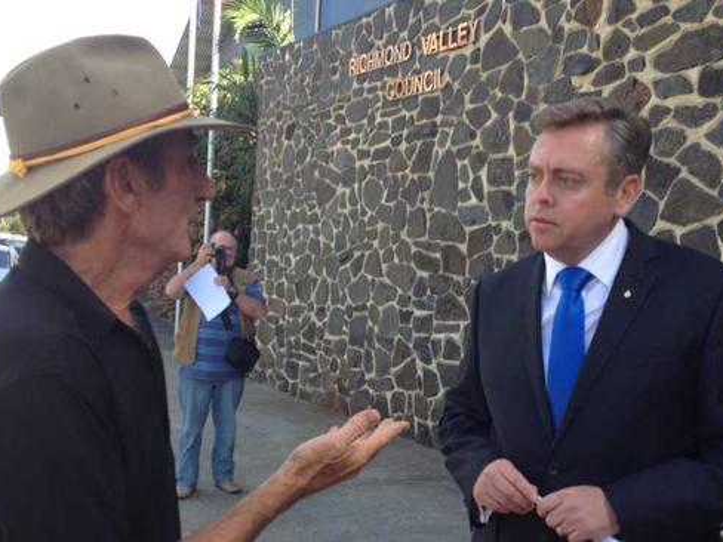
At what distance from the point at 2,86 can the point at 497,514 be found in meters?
1.69

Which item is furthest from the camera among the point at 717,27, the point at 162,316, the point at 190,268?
the point at 162,316

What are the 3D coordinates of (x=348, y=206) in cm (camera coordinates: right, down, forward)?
(-13, -68, 1030)

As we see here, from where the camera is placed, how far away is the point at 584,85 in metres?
6.80

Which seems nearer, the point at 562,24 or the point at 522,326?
the point at 522,326

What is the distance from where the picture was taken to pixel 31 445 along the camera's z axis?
4.57 ft

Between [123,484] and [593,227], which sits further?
[593,227]

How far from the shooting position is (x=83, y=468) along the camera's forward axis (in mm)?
1426

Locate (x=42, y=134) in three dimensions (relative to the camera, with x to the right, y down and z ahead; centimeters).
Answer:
(-53, -23, 164)

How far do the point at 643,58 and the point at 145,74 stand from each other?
201 inches

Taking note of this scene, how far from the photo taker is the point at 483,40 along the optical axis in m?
8.19

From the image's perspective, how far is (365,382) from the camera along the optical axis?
9750 millimetres

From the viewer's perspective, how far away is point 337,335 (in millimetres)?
10410

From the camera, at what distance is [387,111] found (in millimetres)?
9662

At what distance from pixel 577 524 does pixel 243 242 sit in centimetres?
1353

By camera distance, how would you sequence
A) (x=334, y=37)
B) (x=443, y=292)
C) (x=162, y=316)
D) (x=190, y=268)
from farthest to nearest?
1. (x=162, y=316)
2. (x=334, y=37)
3. (x=443, y=292)
4. (x=190, y=268)

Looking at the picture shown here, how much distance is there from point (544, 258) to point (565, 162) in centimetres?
33

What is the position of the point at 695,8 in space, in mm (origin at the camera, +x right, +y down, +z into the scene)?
(1990, -1566, 5827)

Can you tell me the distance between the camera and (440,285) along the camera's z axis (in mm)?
8618

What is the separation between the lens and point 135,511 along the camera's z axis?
5.20 feet

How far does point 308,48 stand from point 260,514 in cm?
1033

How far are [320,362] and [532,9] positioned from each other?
4721 mm
